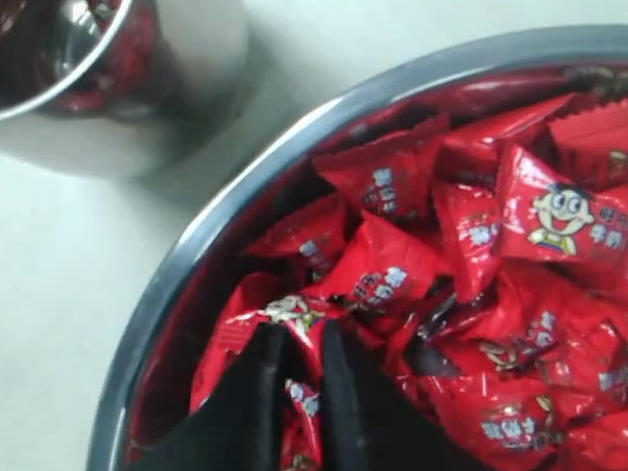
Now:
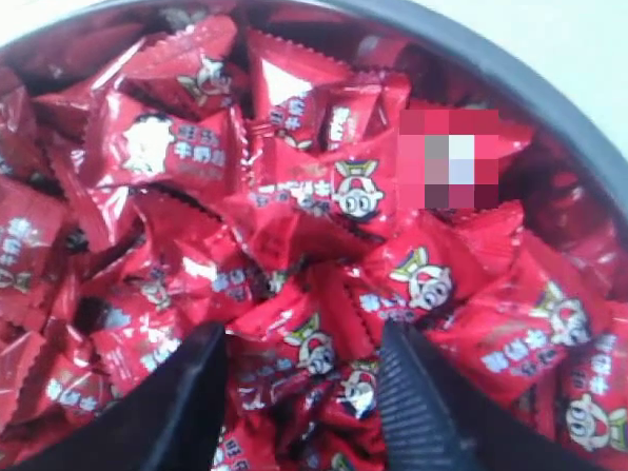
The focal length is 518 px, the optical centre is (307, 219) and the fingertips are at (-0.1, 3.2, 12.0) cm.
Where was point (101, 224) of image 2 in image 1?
[469, 281]
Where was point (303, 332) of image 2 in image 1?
out of view
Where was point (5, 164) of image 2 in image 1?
[393, 201]
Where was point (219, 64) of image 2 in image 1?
out of view
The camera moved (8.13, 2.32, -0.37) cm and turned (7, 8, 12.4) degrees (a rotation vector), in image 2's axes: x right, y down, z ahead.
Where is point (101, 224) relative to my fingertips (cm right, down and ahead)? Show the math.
In image 1: (469, 281)
Lens distortion: small
Without the rotation = (469, 281) rotated by (-7, -8, -12.4) degrees = (411, 314)
Shift in x = 411 - 101 = 310 px
Pixels from centre = 411 - 307 = 104 px
Depth = (focal length * move right - pixels from centre * move ahead) / shift = (518 * 8.13 - 104 * (-0.37)) / 310 = (4211.34 - (-38.48)) / 310 = 4249.82 / 310 = 13.7 cm
Right of the camera = (x - centre x) * depth / focal length = (101 - 307) * 13.7 / 518 = -5.4 cm
Down from the camera = (y - centre y) * depth / focal length = (224 - 219) * 13.7 / 518 = 0.1 cm
From the fingertips = (right, down, depth) - fingertips = (-5.4, 0.1, 13.7) - (-0.1, 3.2, 12.0) = (-5.3, -3.1, 1.7) cm
Would closing now pinch that exact spot? no
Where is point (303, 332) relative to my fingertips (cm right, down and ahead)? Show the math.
In image 1: out of view, so can't triangulate
Estimated depth ≈ 12.4 cm
Right of the camera = (x - centre x) * depth / focal length = (303 - 307) * 12.4 / 518 = -0.1 cm
Down from the camera = (y - centre y) * depth / focal length = (332 - 219) * 12.4 / 518 = 2.7 cm
From the fingertips = (right, down, depth) - fingertips = (-0.1, 2.7, 12.4) - (-0.1, 3.2, 12.0) = (0.0, -0.5, 0.4) cm
Would closing now pinch that exact spot? maybe
